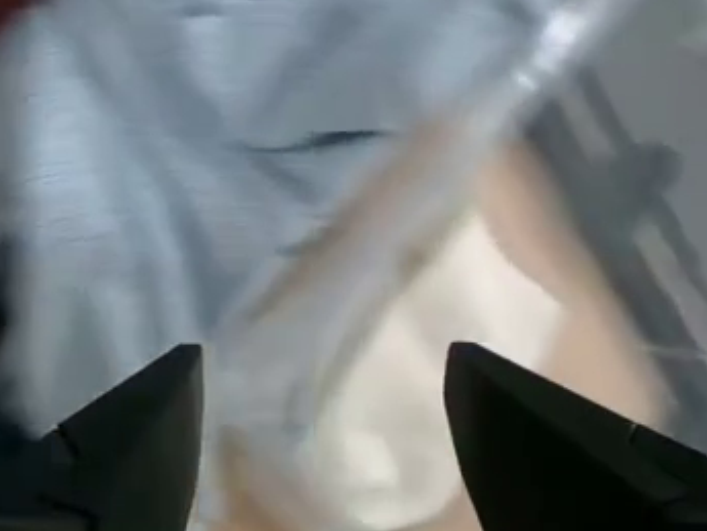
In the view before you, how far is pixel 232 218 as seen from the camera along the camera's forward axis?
0.852 ft

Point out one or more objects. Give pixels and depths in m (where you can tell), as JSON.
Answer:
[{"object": "pale blue-white shirt", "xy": [220, 85], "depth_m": 0.240}, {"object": "clear plastic tub", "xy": [691, 226]}]

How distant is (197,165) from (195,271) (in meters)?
0.041

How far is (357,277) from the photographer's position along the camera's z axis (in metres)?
0.317

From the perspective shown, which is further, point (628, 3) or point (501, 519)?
point (628, 3)

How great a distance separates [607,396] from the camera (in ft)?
1.413

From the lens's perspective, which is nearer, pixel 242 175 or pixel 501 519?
pixel 501 519

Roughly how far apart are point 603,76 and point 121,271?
0.854 ft

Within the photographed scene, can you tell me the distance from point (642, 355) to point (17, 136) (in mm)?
390

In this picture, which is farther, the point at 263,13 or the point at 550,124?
the point at 550,124

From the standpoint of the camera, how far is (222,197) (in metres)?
0.257

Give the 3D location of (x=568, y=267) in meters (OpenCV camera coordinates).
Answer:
(0.131, 0.001, 0.428)

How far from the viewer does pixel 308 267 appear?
1.014ft

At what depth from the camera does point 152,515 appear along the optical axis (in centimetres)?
7.4

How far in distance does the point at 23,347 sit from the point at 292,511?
0.506 ft

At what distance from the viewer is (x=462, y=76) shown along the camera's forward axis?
0.252m

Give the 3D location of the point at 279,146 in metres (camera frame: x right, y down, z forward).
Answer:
(-0.029, -0.046, 0.256)

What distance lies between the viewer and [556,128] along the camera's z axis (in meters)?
0.411
